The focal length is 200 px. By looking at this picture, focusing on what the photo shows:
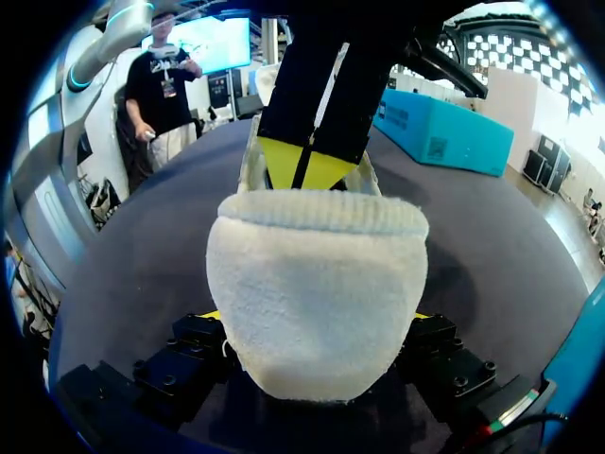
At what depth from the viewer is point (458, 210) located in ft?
0.76

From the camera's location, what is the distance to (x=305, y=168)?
0.273 ft

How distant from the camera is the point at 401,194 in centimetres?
25.7

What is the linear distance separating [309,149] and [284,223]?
0.04 metres

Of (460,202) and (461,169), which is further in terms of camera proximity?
(461,169)

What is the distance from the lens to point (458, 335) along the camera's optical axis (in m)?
0.11

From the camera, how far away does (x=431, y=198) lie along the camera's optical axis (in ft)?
0.83

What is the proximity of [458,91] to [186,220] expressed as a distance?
23.627 feet

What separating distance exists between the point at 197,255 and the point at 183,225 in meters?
0.07

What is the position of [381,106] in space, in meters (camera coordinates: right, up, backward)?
(0.197, 0.378, -0.488)

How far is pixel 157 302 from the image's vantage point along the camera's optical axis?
0.441 feet

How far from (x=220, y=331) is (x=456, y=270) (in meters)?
0.20

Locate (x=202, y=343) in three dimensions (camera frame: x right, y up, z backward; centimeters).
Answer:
(-4.5, -4.4, -6.1)

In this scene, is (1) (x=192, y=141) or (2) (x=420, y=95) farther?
(1) (x=192, y=141)

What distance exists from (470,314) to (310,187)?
0.17m

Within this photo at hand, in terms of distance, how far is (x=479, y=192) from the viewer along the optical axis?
0.903ft

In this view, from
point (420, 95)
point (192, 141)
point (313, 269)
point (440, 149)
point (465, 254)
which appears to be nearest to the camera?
point (313, 269)

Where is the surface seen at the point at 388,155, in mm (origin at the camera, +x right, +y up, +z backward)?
(151, 159, -370)

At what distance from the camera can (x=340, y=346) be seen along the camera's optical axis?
54mm

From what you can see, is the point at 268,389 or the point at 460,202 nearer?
the point at 268,389

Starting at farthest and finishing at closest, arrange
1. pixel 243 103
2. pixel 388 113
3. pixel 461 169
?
pixel 243 103
pixel 388 113
pixel 461 169

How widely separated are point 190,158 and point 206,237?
0.37 meters

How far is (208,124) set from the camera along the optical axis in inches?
117.54
